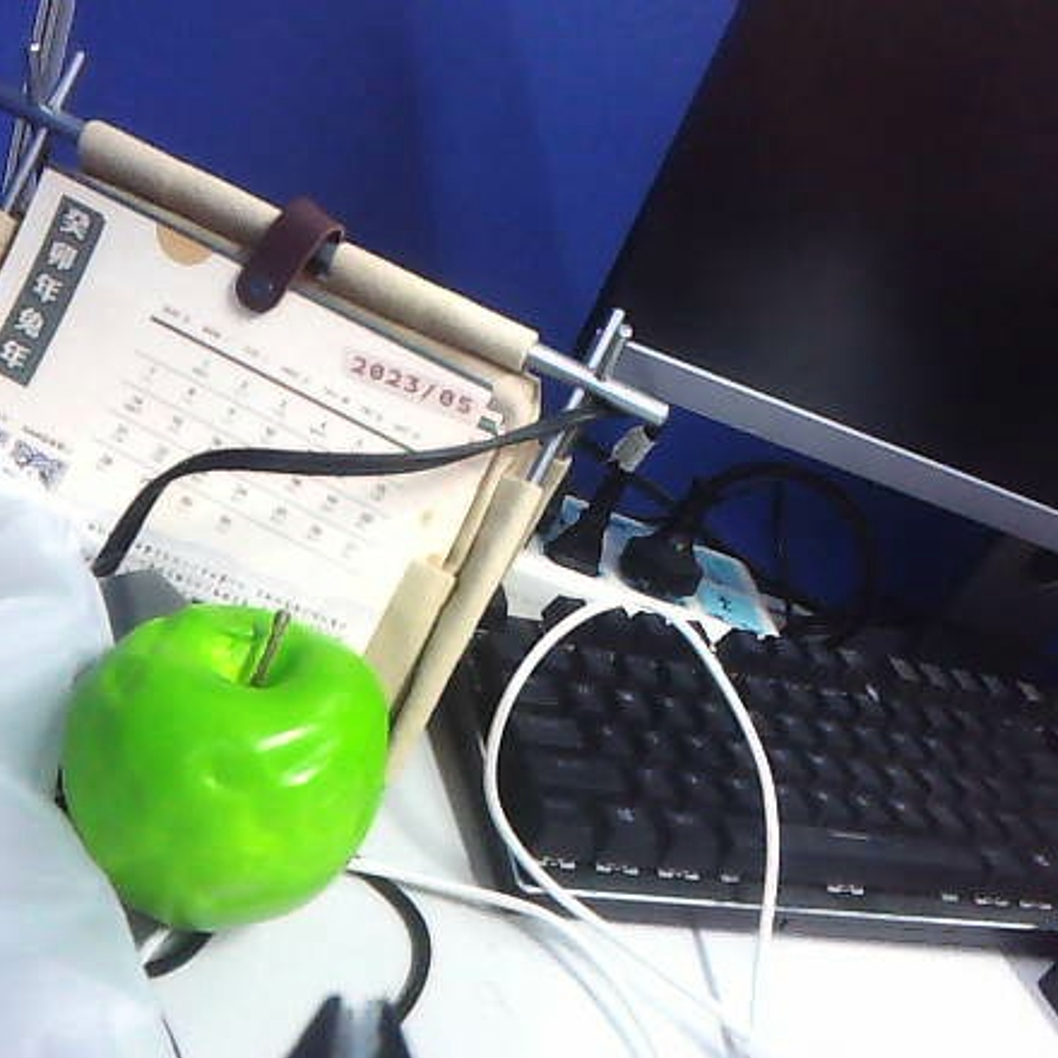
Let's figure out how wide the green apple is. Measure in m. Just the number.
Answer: 0.079
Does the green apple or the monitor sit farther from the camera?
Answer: monitor
